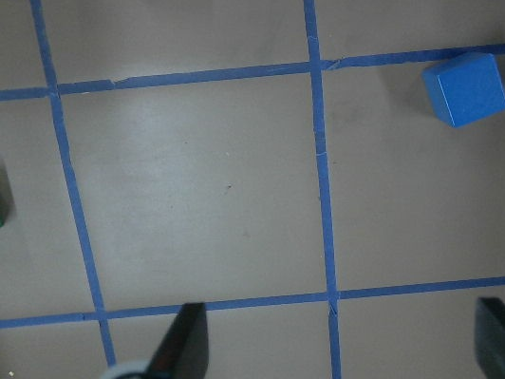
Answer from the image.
Side offset from my fingertips to the blue block (mm)? Leave out the unit. Count right as positive.

120

How far to go forward till I'm level with the blue block (mm)? Leave out the unit.

218

